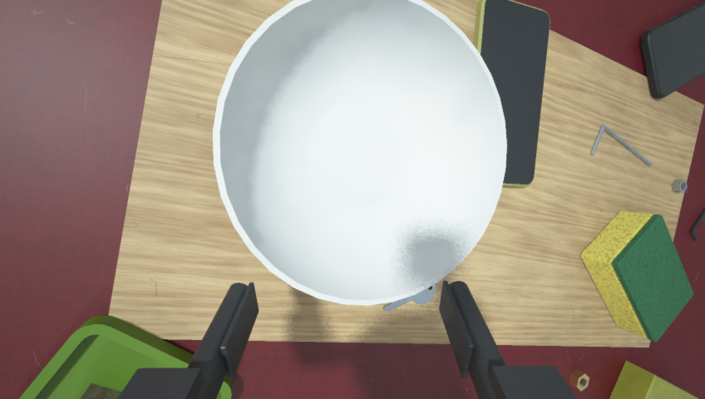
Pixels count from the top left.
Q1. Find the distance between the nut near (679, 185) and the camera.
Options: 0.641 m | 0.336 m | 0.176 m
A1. 0.336 m

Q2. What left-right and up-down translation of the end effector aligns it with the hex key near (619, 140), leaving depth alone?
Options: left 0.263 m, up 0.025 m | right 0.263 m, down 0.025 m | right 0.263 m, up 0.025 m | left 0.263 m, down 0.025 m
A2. right 0.263 m, up 0.025 m

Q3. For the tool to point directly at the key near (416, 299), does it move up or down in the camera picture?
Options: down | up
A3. down

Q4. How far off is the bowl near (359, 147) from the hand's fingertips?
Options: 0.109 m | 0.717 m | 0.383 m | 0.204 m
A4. 0.109 m

